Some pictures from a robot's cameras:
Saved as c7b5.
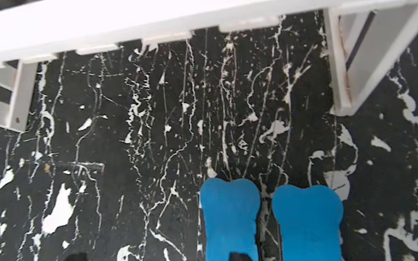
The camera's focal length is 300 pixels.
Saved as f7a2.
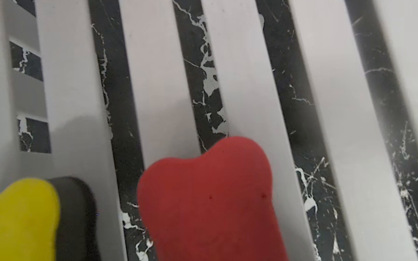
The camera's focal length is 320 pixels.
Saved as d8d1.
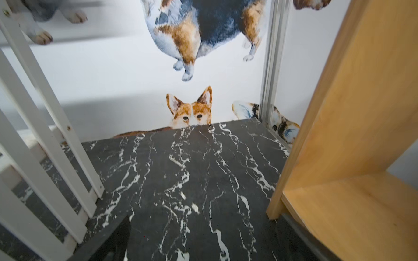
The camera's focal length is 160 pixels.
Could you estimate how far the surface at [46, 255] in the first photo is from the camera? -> 247 mm, roughly.
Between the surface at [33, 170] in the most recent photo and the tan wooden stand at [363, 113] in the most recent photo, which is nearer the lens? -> The tan wooden stand at [363, 113] in the most recent photo.
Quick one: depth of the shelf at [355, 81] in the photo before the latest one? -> It's about 102 mm away.
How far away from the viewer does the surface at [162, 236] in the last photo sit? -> Looks like 230 mm.
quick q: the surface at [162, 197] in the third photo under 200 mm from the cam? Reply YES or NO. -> NO
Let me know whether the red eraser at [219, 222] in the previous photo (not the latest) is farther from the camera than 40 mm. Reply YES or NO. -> YES
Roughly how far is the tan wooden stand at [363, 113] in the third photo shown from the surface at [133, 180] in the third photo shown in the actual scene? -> Just about 367 mm.
